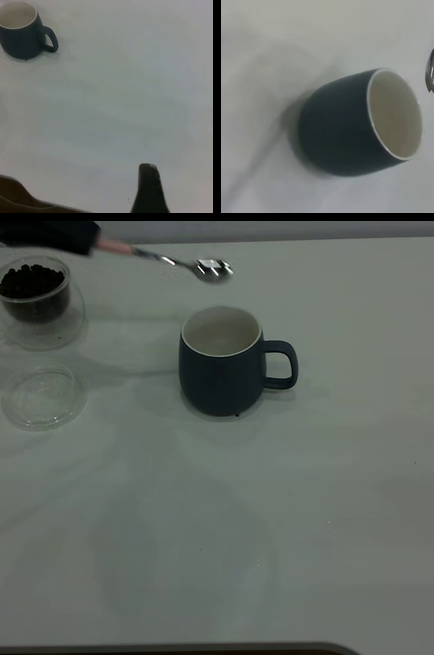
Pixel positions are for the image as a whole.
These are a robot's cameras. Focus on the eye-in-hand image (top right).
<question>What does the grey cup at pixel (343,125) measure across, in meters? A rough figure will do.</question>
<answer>0.12 meters</answer>
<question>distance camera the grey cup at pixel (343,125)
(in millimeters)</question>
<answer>255 millimeters</answer>
